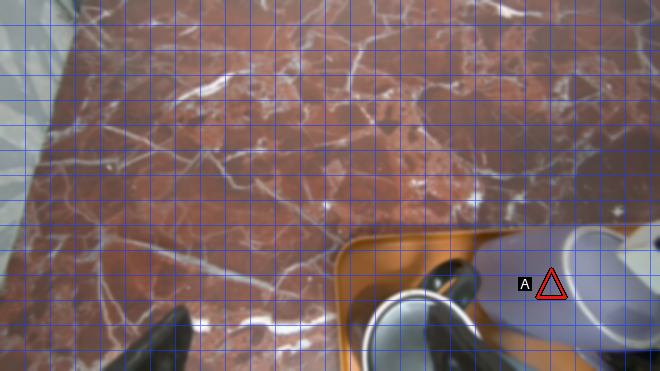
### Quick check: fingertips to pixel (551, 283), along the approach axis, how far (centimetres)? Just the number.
6.3

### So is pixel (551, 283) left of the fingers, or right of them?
right

